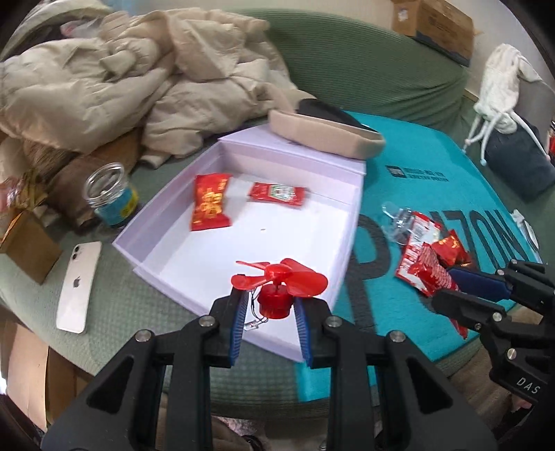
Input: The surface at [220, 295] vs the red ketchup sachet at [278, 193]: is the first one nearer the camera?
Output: Yes.
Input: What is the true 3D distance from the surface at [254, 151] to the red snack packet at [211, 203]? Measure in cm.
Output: Best guess: 10.4 cm.
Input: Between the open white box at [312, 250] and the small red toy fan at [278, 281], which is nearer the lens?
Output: It's the small red toy fan.
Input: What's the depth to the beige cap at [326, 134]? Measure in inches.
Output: The camera is 10.9 in from the beige cap at [326, 134].
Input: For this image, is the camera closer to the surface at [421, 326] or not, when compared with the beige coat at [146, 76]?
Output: Yes.
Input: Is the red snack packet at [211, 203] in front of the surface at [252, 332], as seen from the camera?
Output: No.
